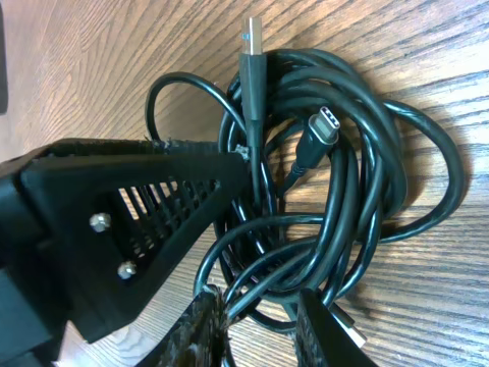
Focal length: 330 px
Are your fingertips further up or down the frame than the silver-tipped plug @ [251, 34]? down
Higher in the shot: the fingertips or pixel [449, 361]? the fingertips
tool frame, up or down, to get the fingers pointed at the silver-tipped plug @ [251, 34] up
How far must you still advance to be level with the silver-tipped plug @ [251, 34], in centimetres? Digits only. 6.4
